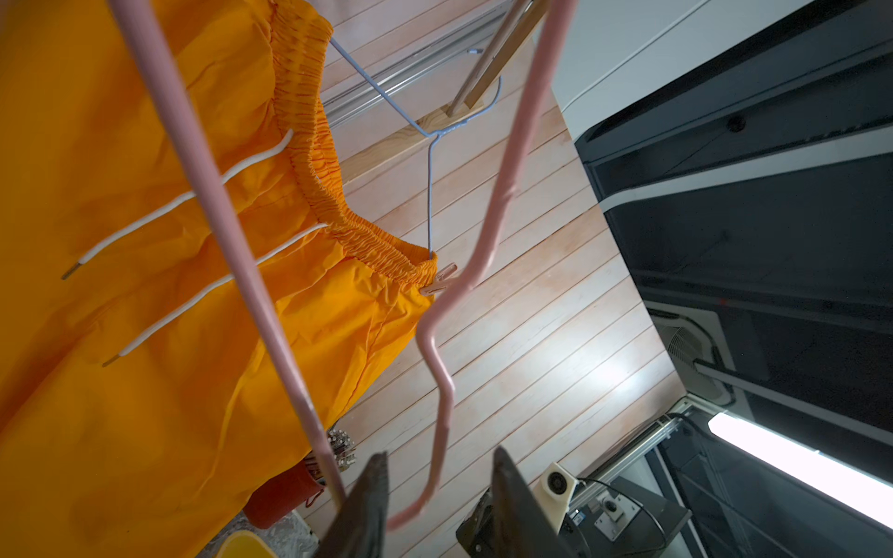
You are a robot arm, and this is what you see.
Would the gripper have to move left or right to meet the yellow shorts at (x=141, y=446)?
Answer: left
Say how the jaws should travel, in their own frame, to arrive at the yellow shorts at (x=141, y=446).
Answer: left by 29.4 cm / down by 18.4 cm / forward by 14.6 cm
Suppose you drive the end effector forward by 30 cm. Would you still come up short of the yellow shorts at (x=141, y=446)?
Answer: no
